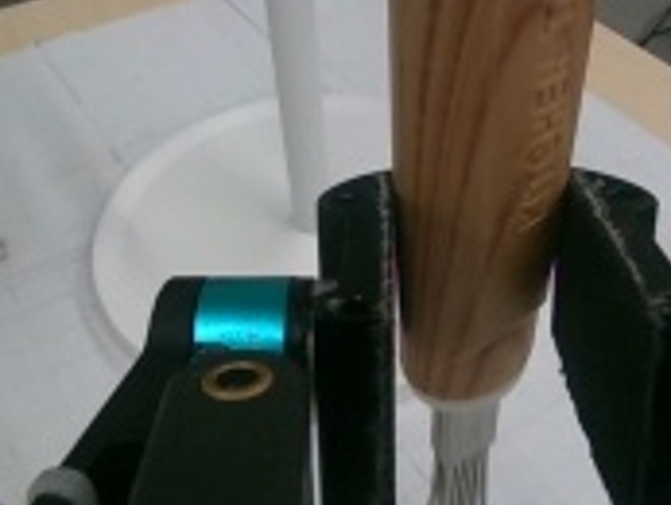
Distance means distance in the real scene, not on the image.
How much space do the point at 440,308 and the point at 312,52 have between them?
0.248m

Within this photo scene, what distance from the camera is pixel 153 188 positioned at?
436 millimetres

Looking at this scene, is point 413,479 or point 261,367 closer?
point 261,367

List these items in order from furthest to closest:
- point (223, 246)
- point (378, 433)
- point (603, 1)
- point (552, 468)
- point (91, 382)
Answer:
point (603, 1), point (223, 246), point (91, 382), point (552, 468), point (378, 433)

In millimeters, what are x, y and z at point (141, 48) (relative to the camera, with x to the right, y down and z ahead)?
(-124, -132, 549)

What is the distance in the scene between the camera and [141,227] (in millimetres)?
415

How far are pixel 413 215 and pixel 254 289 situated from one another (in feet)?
0.079

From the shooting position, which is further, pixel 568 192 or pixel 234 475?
pixel 568 192

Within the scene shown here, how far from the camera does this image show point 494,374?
11.2 centimetres

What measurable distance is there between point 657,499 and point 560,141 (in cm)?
3.7

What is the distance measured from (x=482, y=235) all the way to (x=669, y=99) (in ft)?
1.486

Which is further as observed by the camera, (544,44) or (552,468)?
(552,468)

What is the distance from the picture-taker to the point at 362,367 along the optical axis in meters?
0.077

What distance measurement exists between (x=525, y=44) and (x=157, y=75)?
47.3cm

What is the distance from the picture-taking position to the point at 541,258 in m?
0.100

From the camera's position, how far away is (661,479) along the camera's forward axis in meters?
0.079

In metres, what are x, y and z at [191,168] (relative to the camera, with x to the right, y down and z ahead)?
(-0.074, -0.044, 0.445)

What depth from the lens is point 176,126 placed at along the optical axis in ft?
1.601

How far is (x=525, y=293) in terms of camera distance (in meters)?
0.103

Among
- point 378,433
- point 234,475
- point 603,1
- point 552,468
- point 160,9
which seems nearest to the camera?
point 234,475

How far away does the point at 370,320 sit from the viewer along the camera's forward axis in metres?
0.076

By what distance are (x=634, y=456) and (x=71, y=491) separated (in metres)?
0.050

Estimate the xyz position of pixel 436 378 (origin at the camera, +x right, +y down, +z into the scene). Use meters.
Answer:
(0.014, 0.017, 0.114)
